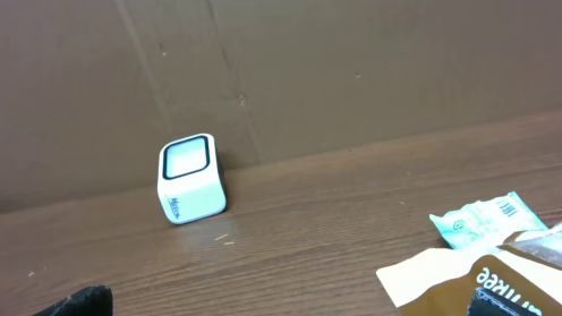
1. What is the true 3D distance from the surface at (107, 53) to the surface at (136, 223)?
The distance from the surface at (107, 53) to the surface at (136, 223) is 0.290 m.
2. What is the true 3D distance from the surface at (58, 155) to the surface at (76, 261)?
The distance from the surface at (58, 155) to the surface at (76, 261) is 0.294 m.
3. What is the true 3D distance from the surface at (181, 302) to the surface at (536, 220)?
The distance from the surface at (181, 302) to the surface at (536, 220) is 0.347 m.
